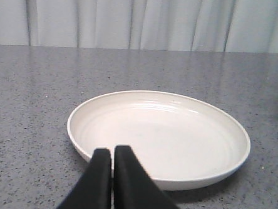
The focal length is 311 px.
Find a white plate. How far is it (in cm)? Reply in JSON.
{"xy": [158, 136], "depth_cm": 36.9}
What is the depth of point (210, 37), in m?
0.777
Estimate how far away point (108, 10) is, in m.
0.743
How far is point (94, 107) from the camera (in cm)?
40.1
